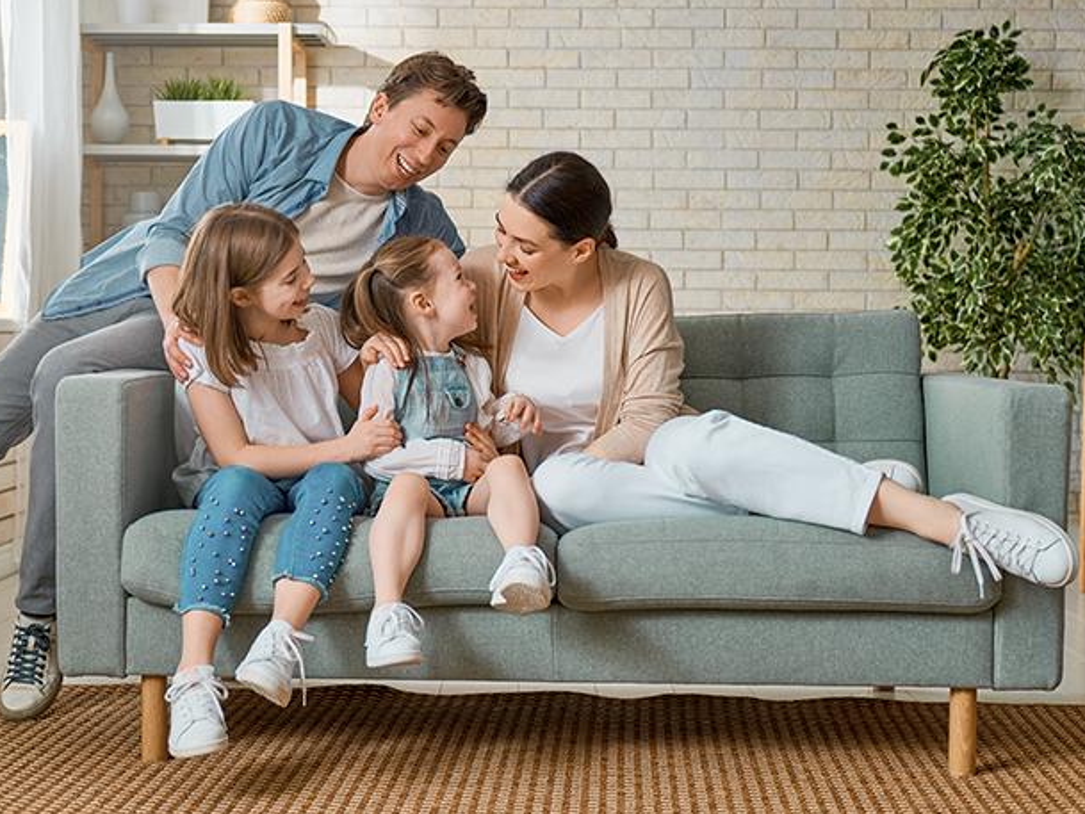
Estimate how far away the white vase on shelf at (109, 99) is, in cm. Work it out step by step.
Endpoints: (112, 51), (106, 143)
Actual size ≈ 33.3 cm
Apparent size = √((112 - 106)² + (143 - 51)²) = 92 px
Focal length ≈ 1640 px
Distance = focal length · actual size / apparent size = 1640 · 33.3 / 92 = 593.6 cm
